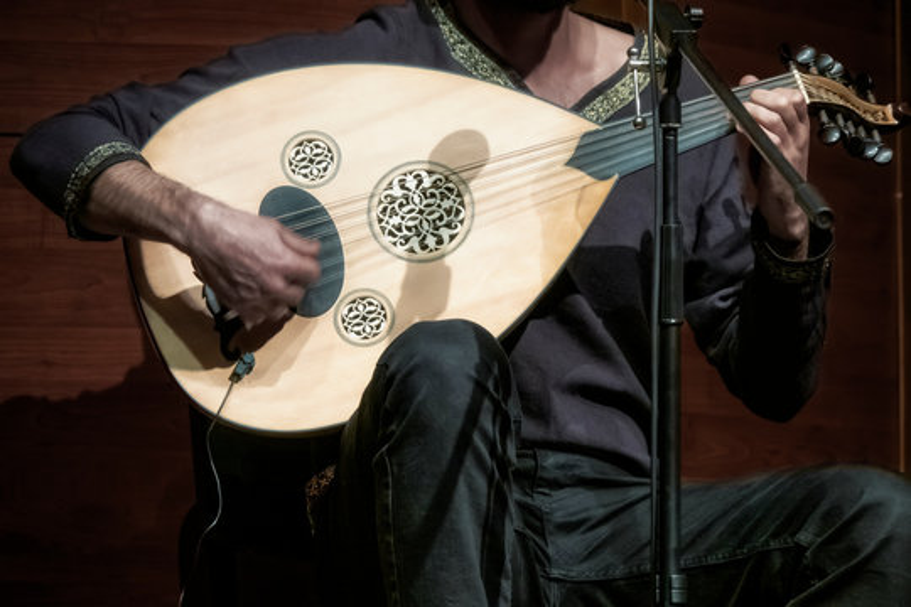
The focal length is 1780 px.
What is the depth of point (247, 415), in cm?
154.5
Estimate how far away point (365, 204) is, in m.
1.641
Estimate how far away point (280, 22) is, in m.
2.124
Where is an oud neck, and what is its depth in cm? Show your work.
Position in the image: (641, 142)
Endpoints: (572, 166), (800, 81)
Size in pixels = sqrt((800 - 572)^2 + (166 - 81)^2) = 243 px
Real size ≈ 22.9 cm
Distance = focal length * real size / size in pixels = 1780 * 22.9 / 243 = 167.7 cm
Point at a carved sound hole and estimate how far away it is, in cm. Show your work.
Position in the image: (420, 211)
Endpoints: (375, 230), (468, 193)
Size in pixels = sqrt((468 - 375)^2 + (230 - 193)^2) = 100 px
Real size ≈ 9.2 cm
Distance = focal length * real size / size in pixels = 1780 * 9.2 / 100 = 163.8 cm
